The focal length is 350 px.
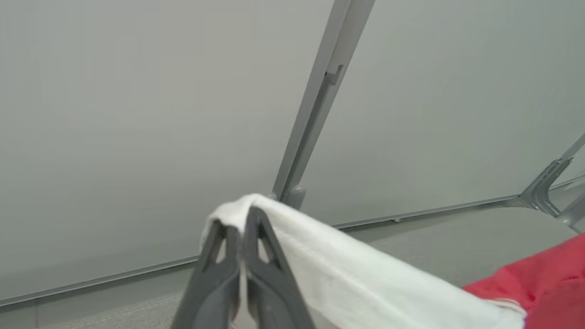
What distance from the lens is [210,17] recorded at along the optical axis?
12.25 inches

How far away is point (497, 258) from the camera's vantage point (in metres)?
0.575

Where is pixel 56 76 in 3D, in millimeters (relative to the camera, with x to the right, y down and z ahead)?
(-200, -76, 275)

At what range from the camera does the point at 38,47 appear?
25.6 centimetres

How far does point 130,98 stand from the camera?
0.321m

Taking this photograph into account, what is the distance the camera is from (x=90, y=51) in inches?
10.91

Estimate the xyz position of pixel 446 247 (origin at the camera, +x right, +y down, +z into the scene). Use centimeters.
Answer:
(24.0, 13.2, 56.3)

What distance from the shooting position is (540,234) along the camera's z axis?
2.225ft

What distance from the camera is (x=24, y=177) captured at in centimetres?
31.3

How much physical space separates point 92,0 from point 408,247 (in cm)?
50.2

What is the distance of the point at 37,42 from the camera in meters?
0.253

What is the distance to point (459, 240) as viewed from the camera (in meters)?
0.592

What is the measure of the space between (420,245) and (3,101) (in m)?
0.554

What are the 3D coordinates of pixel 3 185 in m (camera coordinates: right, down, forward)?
(-0.287, 0.019, 0.306)
